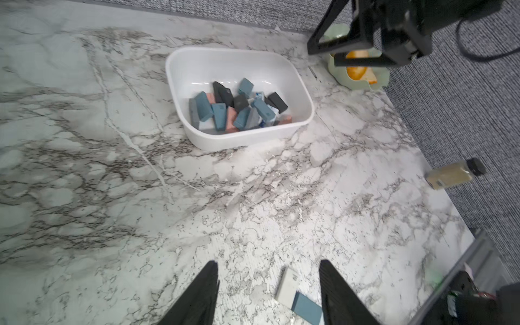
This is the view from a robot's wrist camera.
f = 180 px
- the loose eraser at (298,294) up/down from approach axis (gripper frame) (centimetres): 19.0 down
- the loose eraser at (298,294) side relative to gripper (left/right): right
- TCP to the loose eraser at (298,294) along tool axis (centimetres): 9.6
